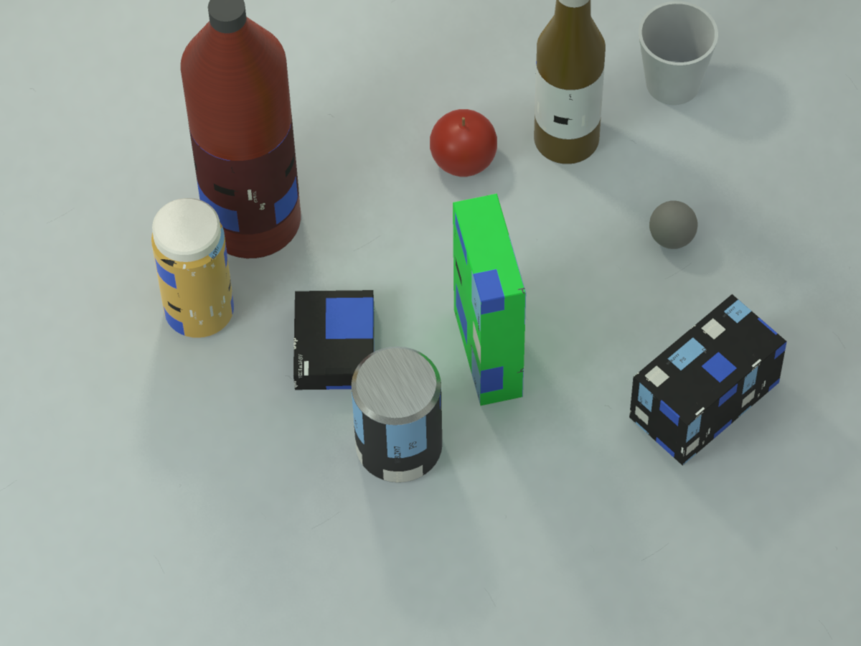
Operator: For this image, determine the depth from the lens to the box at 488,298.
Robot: The depth is 2.31 m.
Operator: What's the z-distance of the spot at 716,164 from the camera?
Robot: Looks like 2.59 m.
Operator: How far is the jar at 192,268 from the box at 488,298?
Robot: Close to 0.26 m.
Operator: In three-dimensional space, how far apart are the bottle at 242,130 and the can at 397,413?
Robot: 0.27 m
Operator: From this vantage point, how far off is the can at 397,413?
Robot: About 2.33 m.
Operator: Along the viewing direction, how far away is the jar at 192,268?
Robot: Somewhere near 2.40 m.
